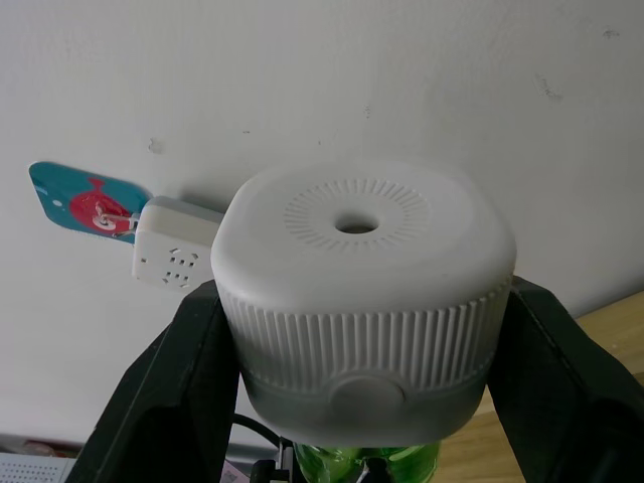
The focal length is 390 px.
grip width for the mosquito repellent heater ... 2 inches
